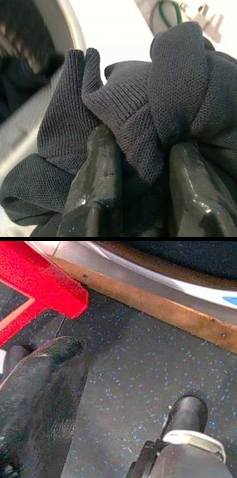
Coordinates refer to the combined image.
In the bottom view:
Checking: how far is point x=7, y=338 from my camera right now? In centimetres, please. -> Approx. 57.9 centimetres
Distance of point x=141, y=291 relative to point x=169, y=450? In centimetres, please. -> Approx. 48.8 centimetres
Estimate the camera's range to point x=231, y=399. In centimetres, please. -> Approx. 60.0 centimetres
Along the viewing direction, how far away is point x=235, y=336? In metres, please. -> Approx. 0.666 metres
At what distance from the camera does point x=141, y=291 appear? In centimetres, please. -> Approx. 69.7 centimetres
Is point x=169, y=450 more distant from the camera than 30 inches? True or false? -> False
